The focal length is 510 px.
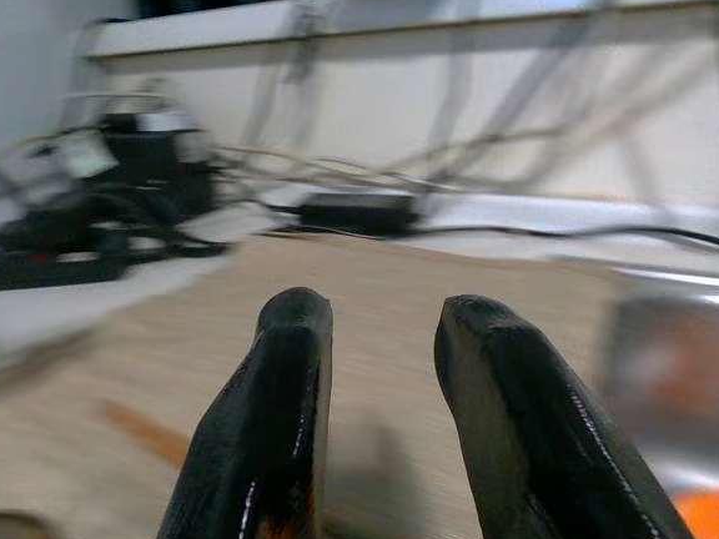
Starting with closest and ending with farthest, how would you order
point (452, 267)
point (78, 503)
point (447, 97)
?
point (78, 503), point (452, 267), point (447, 97)

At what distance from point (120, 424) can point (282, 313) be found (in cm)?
20.0

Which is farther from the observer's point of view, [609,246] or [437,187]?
[437,187]

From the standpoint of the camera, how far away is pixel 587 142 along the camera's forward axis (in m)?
0.453

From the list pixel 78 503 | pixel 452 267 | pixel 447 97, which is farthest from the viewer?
pixel 447 97

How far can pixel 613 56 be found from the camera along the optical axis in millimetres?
415

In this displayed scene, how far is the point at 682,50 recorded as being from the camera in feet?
1.302

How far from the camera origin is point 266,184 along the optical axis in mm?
611

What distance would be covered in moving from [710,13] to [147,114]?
20.90 inches

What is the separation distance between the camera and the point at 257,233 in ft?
1.605

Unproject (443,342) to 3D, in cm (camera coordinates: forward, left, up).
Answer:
(10.0, -1.7, -1.5)

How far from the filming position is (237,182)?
0.636 meters

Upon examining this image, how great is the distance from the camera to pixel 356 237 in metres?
0.470

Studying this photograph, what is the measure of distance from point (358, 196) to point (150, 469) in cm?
36.3

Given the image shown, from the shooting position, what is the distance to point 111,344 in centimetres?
32.2

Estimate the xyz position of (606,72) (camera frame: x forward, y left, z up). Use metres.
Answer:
(0.423, -0.206, 0.164)

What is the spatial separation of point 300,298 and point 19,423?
23.4 centimetres

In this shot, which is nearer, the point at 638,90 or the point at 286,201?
the point at 638,90

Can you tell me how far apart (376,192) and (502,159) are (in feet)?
0.430

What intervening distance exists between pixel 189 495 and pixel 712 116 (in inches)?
19.14

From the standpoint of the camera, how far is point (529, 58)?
0.445 m

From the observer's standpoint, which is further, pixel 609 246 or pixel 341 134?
pixel 341 134

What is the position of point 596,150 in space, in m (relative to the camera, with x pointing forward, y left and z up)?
(0.453, -0.211, 0.106)
